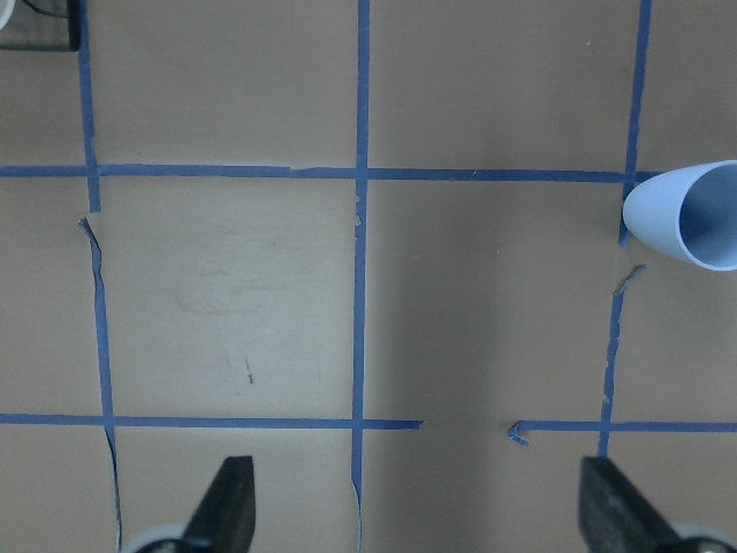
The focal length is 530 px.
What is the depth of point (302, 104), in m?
0.47
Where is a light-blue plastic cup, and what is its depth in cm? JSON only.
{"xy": [694, 210], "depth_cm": 46.8}
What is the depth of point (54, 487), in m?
0.53
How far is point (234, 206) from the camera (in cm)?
48.4
